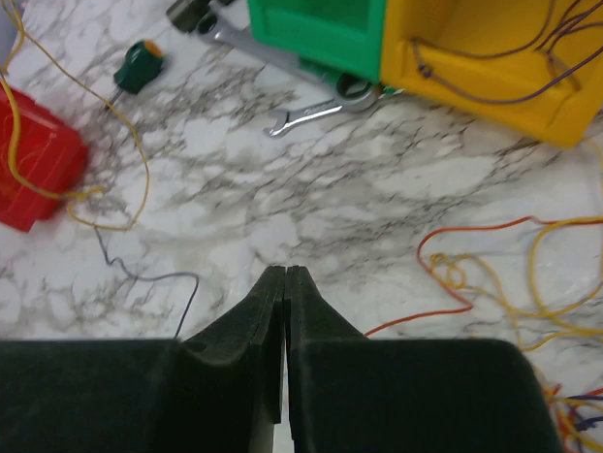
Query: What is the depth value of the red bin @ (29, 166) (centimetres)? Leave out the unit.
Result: 41.2
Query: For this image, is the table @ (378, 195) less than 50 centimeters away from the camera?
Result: yes
